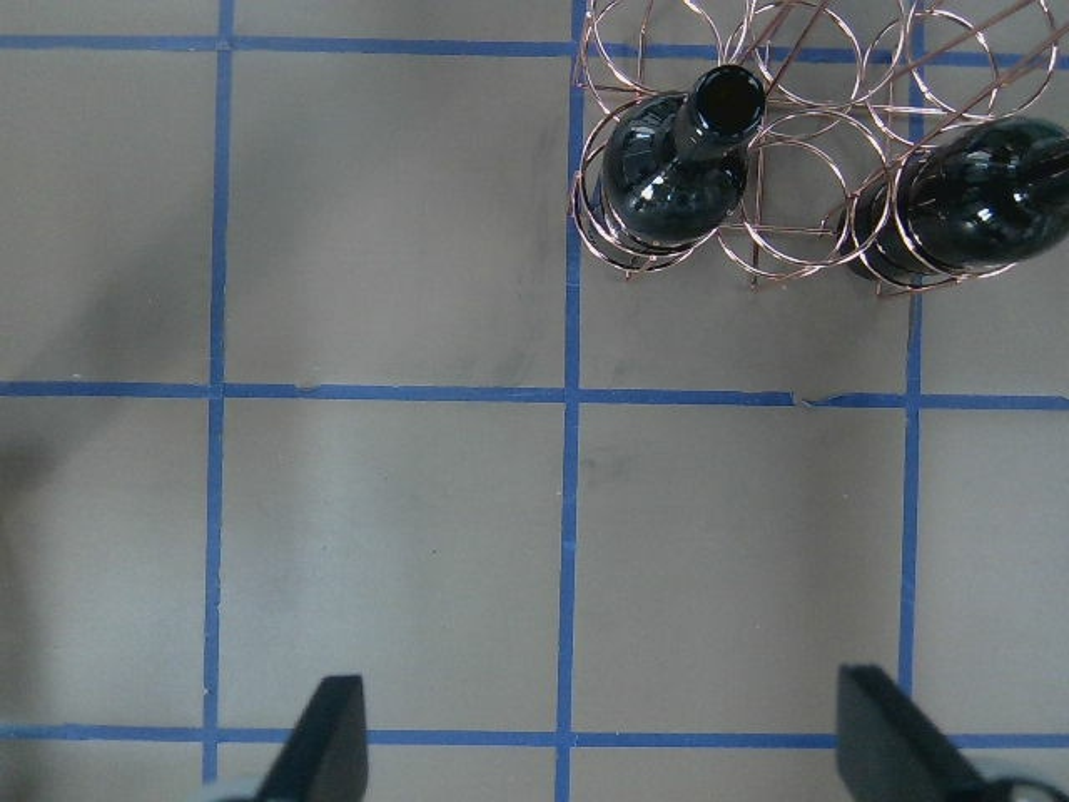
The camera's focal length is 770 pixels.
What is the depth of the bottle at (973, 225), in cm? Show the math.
Real span ≈ 6.8 cm
Edge pixels: (952, 142), (985, 272)
Apparent span = √((985 - 952)² + (272 - 142)²) = 134 px
Depth = focal length × real span / apparent span = 770 × 6.8 / 134 = 39.1 cm
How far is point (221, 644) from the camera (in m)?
0.533
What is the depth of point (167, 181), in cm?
52.9
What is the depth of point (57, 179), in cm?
52.7
